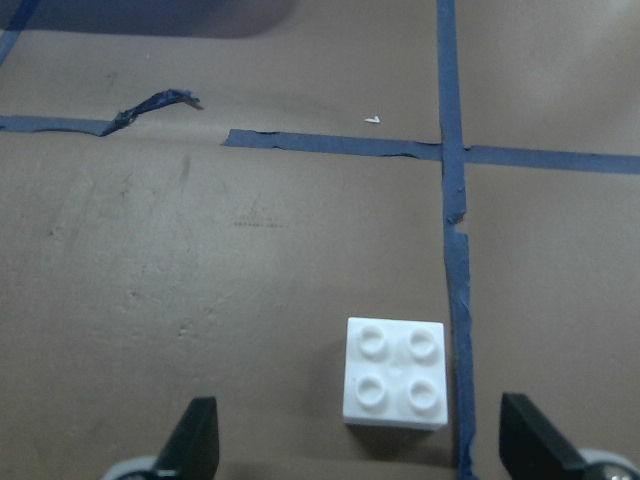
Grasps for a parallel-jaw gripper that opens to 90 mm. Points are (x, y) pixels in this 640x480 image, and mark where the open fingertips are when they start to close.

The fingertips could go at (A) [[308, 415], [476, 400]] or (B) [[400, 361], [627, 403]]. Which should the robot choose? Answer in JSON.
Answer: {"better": "A", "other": "finger_hits_object"}

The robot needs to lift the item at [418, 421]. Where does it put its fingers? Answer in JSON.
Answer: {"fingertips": [[313, 373], [468, 380]]}

